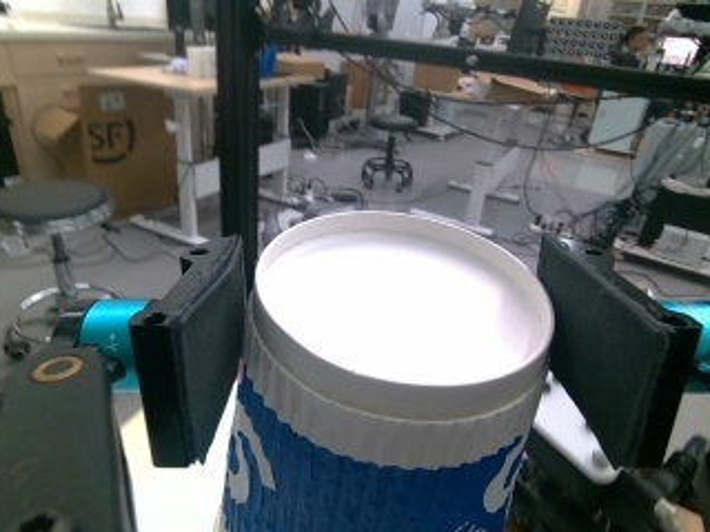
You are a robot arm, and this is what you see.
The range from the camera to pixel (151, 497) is 43.1 centimeters.
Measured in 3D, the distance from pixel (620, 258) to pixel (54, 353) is 291.5 centimeters.
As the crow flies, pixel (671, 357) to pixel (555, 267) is 3.4 centimeters.
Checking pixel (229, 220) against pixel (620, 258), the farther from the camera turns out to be pixel (620, 258).
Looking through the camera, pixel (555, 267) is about 10.0 centimeters away.
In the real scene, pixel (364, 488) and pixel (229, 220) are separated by 133.5 centimeters, point to point.
